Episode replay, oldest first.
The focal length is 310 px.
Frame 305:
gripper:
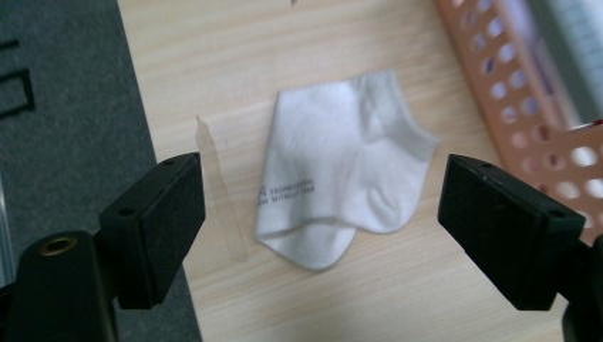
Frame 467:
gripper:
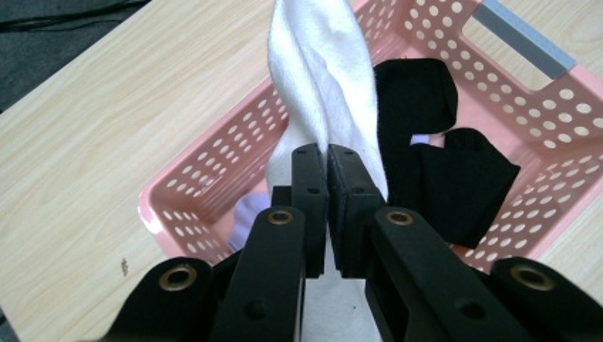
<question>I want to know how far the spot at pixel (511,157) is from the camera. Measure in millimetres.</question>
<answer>About 285mm.</answer>
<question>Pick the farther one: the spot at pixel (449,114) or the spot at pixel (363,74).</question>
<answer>The spot at pixel (449,114).</answer>
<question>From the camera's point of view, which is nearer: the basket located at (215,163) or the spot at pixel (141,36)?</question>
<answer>The basket located at (215,163).</answer>
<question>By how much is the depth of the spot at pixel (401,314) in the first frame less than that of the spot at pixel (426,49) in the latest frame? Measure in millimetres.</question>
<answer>121mm.</answer>
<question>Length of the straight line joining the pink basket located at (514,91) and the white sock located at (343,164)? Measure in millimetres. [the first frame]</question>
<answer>About 98mm.</answer>
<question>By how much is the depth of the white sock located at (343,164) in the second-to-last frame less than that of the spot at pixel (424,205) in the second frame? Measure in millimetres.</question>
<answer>69mm.</answer>
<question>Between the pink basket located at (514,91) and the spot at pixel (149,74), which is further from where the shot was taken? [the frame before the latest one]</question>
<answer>The spot at pixel (149,74).</answer>
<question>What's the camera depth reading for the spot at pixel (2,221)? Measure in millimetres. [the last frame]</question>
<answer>About 306mm.</answer>
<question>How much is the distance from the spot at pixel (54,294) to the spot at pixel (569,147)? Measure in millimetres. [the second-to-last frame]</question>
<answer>About 191mm.</answer>
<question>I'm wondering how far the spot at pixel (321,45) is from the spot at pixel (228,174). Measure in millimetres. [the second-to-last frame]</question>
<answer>About 102mm.</answer>
